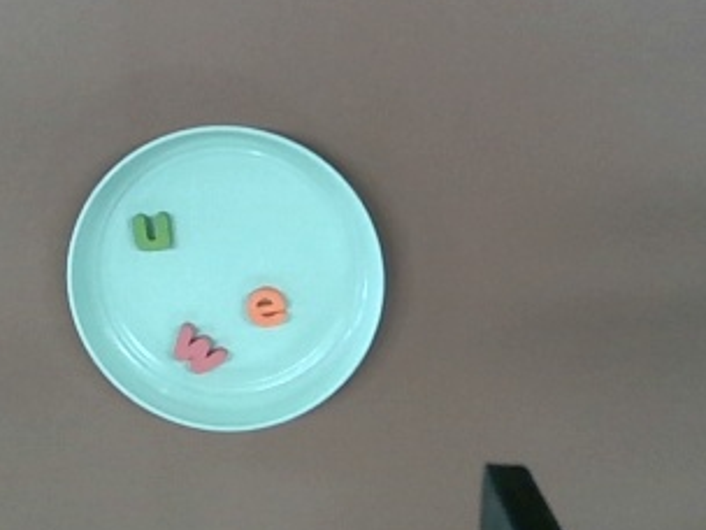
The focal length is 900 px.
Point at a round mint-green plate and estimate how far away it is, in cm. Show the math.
Location: (261, 210)
Edges: (83, 207), (366, 348)
Size in the image = sqrt((366 - 83)**2 + (348 - 207)**2) = 316 px
True size ~ 19.8 cm
Distance from the camera = focal length * true size / size in the image = 900 * 19.8 / 316 = 56.4 cm
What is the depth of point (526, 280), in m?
0.575
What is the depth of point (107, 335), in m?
0.582
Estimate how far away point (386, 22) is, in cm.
55.1
